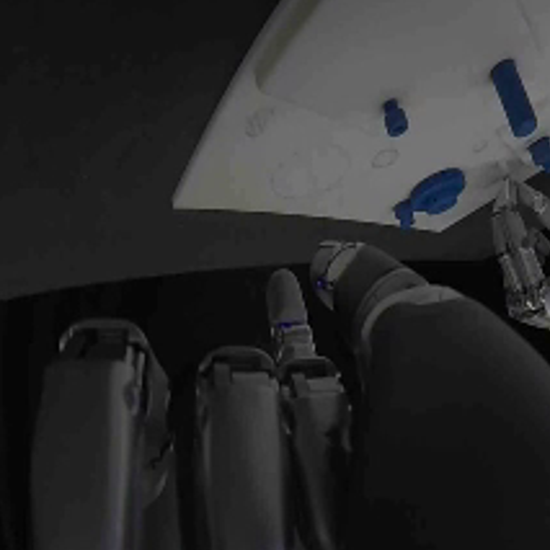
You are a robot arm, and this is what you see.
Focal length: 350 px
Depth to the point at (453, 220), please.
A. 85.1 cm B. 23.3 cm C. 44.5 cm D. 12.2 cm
C.

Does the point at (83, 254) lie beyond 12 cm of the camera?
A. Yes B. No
A.

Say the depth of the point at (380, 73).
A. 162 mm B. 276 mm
A.

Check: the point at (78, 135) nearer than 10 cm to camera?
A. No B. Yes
A.

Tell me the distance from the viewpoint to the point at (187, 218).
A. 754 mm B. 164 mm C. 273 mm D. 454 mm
C.

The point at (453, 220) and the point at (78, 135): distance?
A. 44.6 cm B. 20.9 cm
A.

